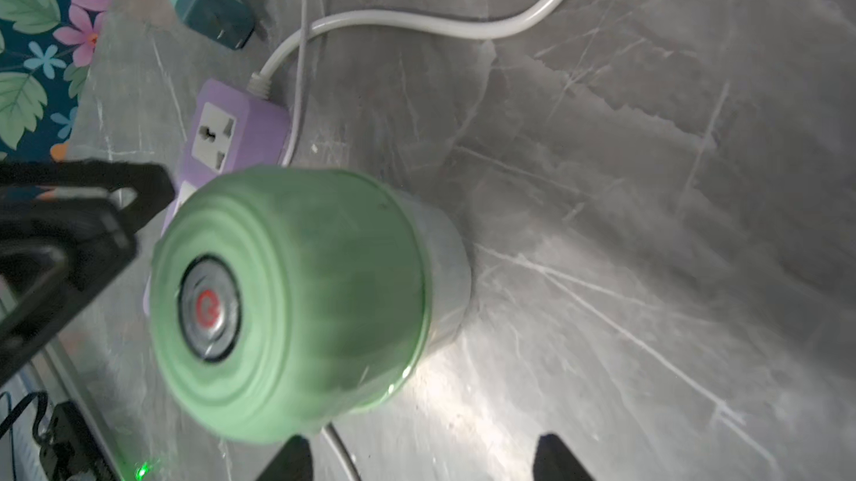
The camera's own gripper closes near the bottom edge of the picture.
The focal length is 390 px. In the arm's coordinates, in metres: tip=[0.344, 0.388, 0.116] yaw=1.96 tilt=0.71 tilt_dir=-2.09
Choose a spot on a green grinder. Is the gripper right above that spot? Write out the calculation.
Green grinder: pixel (295, 324)
Going straight down, the gripper lands at: (513, 367)
Gap right in the image: about -0.030 m
Gap up in the image: about 0.029 m
Image right, in the arm's axes = (cos(yaw), sin(yaw)) = (cos(1.96), sin(1.96)) = (-0.379, 0.925)
Image up, in the arm's axes = (-sin(yaw), cos(yaw)) = (-0.925, -0.379)
Move = gap right * image right + gap up * image up = -0.030 * (-0.379, 0.925) + 0.029 * (-0.925, -0.379) = (-0.015, -0.039) m
Target = tip + move = (0.344, 0.388) + (-0.015, -0.039) = (0.329, 0.349) m
Distance to move = sqrt((-0.015)^2 + (-0.039)^2) = 0.042 m
Lined up (within 0.02 m)? 0.042 >= 0.02, so no
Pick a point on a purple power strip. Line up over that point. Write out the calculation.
Purple power strip: pixel (240, 128)
Going straight down, the gripper lands at: (513, 367)
Gap right in the image: about -0.151 m
Gap up in the image: about 0.119 m
Image right, in the arm's axes = (cos(yaw), sin(yaw)) = (cos(1.96), sin(1.96)) = (-0.379, 0.925)
Image up, in the arm's axes = (-sin(yaw), cos(yaw)) = (-0.925, -0.379)
Move = gap right * image right + gap up * image up = -0.151 * (-0.379, 0.925) + 0.119 * (-0.925, -0.379) = (-0.053, -0.185) m
Target = tip + move = (0.344, 0.388) + (-0.053, -0.185) = (0.291, 0.203) m
Distance to move = sqrt((-0.053)^2 + (-0.185)^2) = 0.192 m
Already lined up (within 0.02 m)? 0.192 >= 0.02, so no
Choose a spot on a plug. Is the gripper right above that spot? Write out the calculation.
Plug: pixel (209, 7)
Going straight down, the gripper lands at: (513, 367)
Gap right in the image: about -0.179 m
Gap up in the image: about 0.194 m
Image right, in the arm's axes = (cos(yaw), sin(yaw)) = (cos(1.96), sin(1.96)) = (-0.379, 0.925)
Image up, in the arm's axes = (-sin(yaw), cos(yaw)) = (-0.925, -0.379)
Move = gap right * image right + gap up * image up = -0.179 * (-0.379, 0.925) + 0.194 * (-0.925, -0.379) = (-0.112, -0.239) m
Target = tip + move = (0.344, 0.388) + (-0.112, -0.239) = (0.232, 0.149) m
Distance to move = sqrt((-0.112)^2 + (-0.239)^2) = 0.264 m
Lined up (within 0.02 m)? 0.264 >= 0.02, so no
